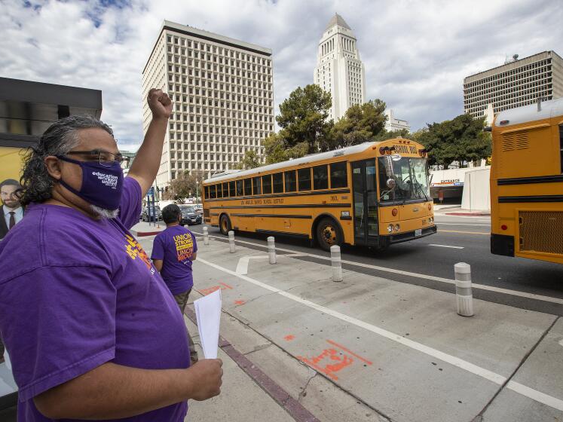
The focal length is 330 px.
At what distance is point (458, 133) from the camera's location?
40.9m

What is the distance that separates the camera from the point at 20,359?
953 millimetres

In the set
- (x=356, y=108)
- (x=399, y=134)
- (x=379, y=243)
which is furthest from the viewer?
(x=399, y=134)

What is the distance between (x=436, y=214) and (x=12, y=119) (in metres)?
24.1

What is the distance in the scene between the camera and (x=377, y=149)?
8.66 meters

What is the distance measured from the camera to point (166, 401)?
115cm

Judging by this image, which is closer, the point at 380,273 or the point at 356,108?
the point at 380,273

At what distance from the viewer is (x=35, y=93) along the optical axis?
298 centimetres

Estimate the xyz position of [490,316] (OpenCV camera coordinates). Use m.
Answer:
(3.01, 1.53, 4.74)

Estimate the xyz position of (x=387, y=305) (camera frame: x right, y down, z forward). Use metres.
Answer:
(1.73, 1.54, 5.35)

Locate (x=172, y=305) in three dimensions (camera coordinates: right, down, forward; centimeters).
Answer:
(-50, 44, 152)

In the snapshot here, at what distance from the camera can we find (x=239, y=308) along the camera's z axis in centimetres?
570

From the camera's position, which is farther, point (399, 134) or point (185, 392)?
point (399, 134)

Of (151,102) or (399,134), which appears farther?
(399,134)

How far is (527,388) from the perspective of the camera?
309 cm

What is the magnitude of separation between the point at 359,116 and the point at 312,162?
80.7 ft

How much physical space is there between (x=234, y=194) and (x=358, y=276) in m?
9.31

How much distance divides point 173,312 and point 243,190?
1316cm

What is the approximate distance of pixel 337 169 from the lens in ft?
31.8

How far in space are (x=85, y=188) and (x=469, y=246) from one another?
1081 cm

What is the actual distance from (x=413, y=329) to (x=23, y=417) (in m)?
4.28

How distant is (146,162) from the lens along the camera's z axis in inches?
90.8

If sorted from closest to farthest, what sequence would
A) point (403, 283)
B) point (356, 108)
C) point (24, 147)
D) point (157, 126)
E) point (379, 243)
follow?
1. point (157, 126)
2. point (24, 147)
3. point (403, 283)
4. point (379, 243)
5. point (356, 108)
